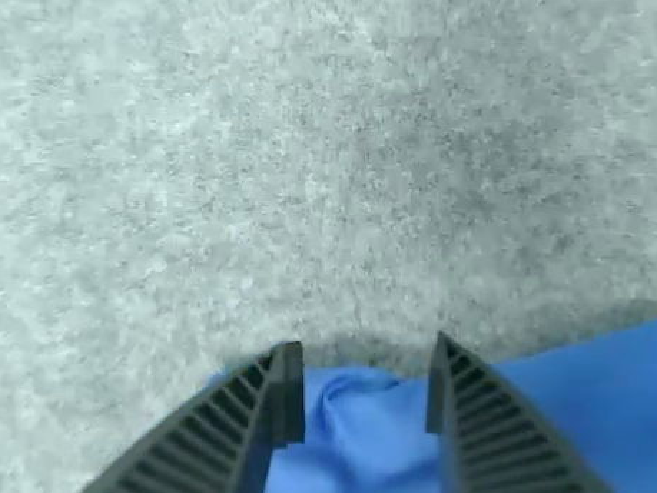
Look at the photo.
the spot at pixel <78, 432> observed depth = 24.5 cm
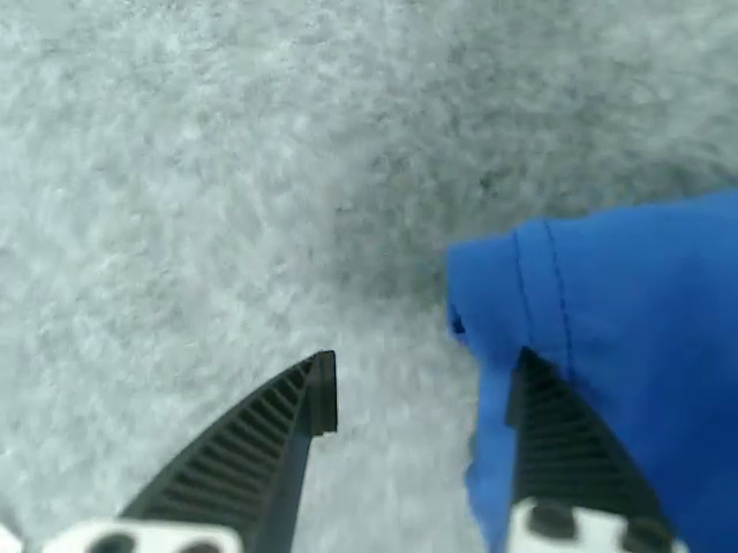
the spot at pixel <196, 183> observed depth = 15.8 cm
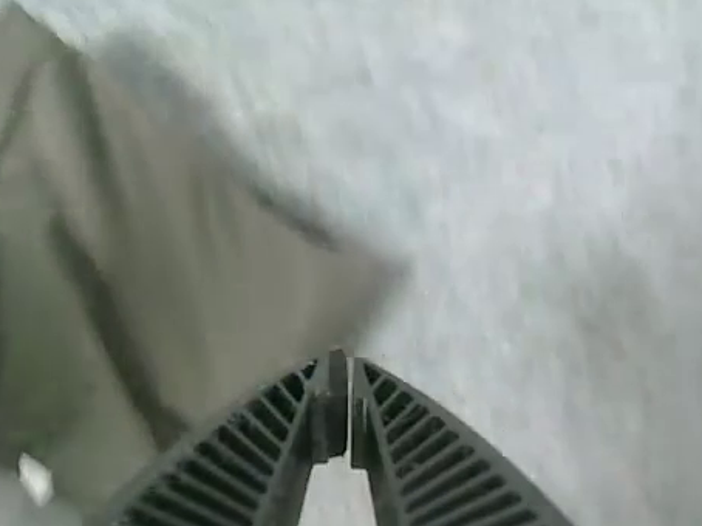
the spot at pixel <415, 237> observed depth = 28.7 cm
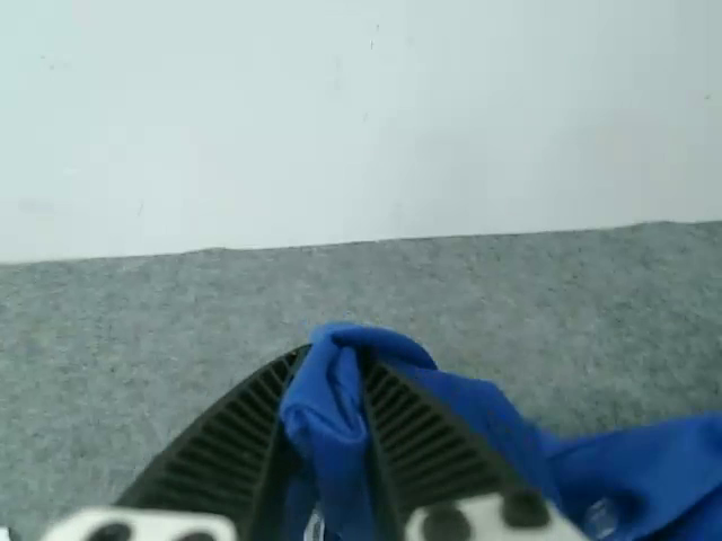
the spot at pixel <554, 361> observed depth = 38.1 cm
